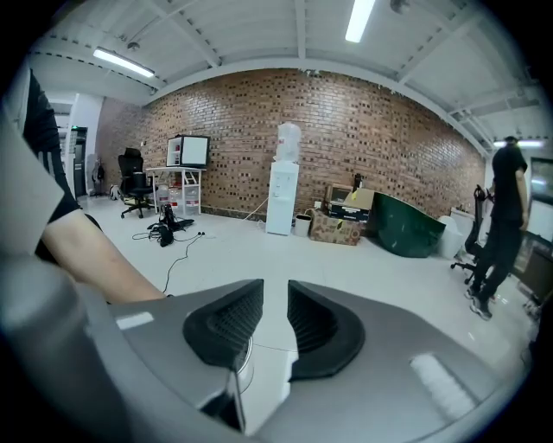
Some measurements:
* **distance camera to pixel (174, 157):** 1.7 m.
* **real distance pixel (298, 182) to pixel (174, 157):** 2.0 m.
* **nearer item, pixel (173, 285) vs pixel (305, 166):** Pixel (173, 285).
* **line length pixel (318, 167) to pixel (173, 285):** 1.9 m.
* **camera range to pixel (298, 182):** 1.8 m.
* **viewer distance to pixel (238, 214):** 2.0 m.
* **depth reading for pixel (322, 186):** 1.7 m.
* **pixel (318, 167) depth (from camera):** 1.7 m.
